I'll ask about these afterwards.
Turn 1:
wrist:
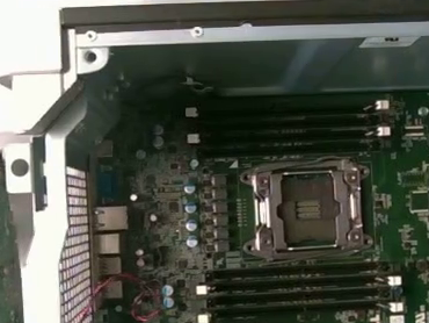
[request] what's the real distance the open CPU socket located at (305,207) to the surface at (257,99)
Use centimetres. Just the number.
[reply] 9.4
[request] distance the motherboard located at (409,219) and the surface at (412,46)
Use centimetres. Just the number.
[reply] 15.1
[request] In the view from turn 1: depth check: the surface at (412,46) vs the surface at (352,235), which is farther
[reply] surface at (352,235)
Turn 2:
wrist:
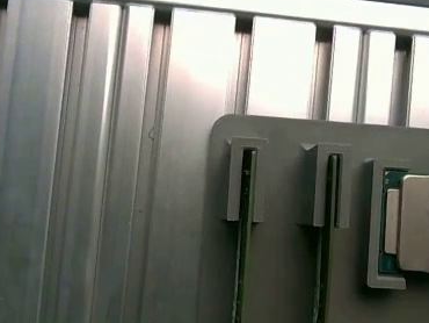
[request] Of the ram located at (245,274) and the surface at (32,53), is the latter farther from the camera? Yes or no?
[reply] Yes.
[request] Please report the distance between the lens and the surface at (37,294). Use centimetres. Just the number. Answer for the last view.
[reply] 21.4
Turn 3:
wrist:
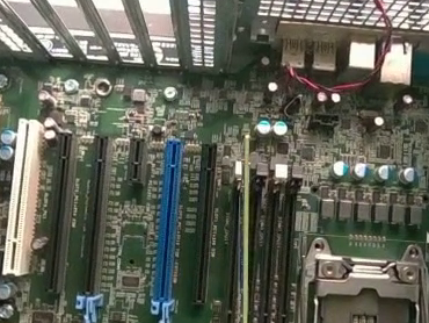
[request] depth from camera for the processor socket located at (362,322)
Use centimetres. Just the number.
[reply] 25.4
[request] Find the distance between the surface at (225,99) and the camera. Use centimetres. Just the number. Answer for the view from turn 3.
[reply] 27.6
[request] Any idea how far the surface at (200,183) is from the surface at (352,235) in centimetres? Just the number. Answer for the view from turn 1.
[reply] 12.7
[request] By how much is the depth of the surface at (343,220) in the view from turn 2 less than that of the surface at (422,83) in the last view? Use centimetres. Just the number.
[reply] 9.0
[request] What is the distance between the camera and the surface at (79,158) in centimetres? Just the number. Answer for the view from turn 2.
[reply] 22.3
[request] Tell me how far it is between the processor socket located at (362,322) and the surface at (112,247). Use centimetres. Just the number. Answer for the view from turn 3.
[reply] 15.0
